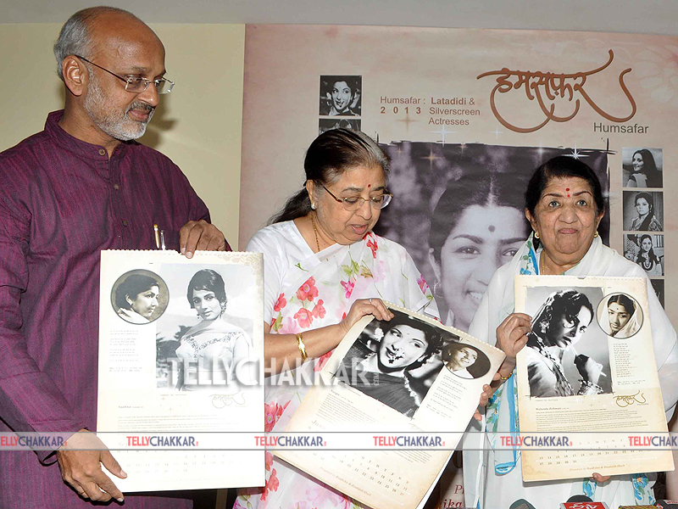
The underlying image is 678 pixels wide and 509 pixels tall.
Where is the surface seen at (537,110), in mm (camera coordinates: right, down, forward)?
(1290, -932, 3992)

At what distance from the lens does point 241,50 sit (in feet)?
13.0

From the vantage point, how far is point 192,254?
1.77 metres

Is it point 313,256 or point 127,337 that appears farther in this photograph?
point 313,256

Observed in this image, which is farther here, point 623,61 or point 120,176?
point 623,61

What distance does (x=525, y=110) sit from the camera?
399cm

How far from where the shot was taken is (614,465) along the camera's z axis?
1874mm

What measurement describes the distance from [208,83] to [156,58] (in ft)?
7.08

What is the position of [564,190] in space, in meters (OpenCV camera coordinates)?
(0.84, -0.24, 2.29)

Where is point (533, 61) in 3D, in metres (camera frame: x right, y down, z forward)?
(1.26, -1.25, 3.99)

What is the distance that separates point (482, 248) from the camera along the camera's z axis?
3924 millimetres

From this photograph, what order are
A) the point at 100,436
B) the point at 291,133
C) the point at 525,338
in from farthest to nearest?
the point at 291,133
the point at 525,338
the point at 100,436

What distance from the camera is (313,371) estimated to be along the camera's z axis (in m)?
2.13

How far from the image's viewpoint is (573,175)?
7.54 feet

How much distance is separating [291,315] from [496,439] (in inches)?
37.2

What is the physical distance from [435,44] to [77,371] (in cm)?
310

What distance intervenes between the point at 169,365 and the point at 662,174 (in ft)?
11.6

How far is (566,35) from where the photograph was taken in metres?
4.00

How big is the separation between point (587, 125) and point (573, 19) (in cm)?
66

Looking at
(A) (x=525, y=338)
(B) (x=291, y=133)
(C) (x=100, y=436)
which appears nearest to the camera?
(C) (x=100, y=436)

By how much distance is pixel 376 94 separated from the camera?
12.9ft

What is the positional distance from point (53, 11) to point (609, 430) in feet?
12.5

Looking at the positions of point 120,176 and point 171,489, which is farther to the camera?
point 120,176
